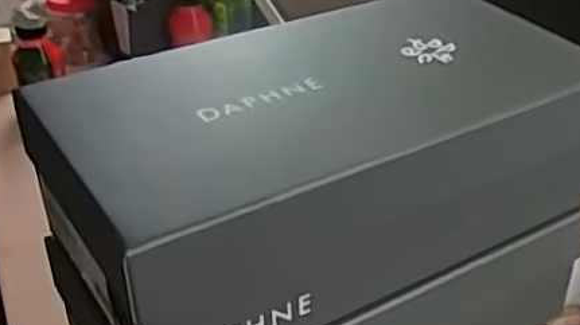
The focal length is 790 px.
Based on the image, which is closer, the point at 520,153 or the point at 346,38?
the point at 520,153

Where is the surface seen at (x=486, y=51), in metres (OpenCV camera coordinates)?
(0.116, -0.065, 0.459)

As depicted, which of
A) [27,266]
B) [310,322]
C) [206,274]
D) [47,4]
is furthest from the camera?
[47,4]

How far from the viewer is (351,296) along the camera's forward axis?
40.8 cm

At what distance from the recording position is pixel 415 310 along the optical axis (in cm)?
43.0

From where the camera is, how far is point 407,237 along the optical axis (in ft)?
1.343

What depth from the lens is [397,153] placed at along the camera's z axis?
1.233 ft

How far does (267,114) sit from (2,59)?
86.1 centimetres

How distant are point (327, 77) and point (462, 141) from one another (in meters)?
0.087

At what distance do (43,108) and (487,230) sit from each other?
9.85 inches

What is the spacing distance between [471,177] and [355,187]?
0.239 ft

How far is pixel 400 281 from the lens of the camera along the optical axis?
1.389ft

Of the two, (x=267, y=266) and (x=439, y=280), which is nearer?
(x=267, y=266)

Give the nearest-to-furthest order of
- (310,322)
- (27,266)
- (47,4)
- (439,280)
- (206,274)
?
1. (206,274)
2. (310,322)
3. (439,280)
4. (27,266)
5. (47,4)

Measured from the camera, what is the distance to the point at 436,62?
1.489 ft

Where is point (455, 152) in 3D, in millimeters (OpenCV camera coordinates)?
(83, -5, 391)

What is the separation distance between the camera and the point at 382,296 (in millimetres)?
421

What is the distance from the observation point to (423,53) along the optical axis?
0.455 m

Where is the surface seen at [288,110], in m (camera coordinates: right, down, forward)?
(0.000, -0.026, 0.406)

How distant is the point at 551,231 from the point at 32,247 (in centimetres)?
60.3

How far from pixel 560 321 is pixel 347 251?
45.0 centimetres

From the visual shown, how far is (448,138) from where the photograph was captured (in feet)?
1.275

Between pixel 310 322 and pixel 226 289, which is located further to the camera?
pixel 310 322
